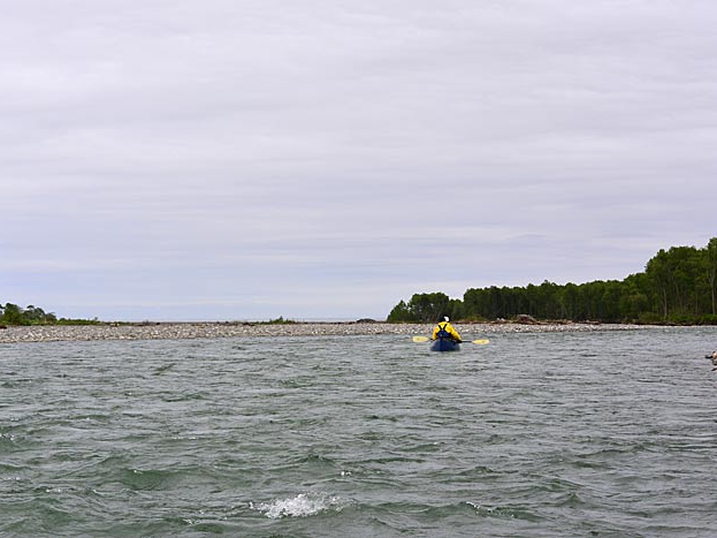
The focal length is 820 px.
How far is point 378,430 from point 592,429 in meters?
4.38

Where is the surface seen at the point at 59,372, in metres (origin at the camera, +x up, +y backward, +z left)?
(-3.90, -30.74, 11.24)

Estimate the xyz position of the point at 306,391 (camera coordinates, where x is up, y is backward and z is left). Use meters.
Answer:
(-3.65, -24.41, 1.55)

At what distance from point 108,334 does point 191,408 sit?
44996 mm

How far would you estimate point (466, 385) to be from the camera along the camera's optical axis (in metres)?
26.1

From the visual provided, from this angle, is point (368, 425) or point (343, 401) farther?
point (343, 401)

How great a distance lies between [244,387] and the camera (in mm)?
25570

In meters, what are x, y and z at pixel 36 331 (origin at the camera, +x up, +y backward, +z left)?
(-4.87, -63.96, 25.19)

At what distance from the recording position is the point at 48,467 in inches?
526

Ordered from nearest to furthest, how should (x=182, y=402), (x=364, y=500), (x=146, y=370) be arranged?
(x=364, y=500)
(x=182, y=402)
(x=146, y=370)

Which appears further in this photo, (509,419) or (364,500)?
(509,419)

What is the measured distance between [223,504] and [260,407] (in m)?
9.81

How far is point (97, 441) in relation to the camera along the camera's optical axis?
15620 mm

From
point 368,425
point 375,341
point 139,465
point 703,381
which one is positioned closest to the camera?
point 139,465

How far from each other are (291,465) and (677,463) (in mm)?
6231

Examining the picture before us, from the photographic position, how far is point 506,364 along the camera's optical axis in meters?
35.5

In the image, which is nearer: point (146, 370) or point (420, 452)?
point (420, 452)

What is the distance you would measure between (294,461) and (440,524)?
4221mm

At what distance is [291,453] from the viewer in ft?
46.9

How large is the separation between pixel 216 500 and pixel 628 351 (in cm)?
3818

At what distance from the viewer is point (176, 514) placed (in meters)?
10.4

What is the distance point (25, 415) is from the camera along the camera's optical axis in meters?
19.2

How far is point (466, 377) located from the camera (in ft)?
95.5
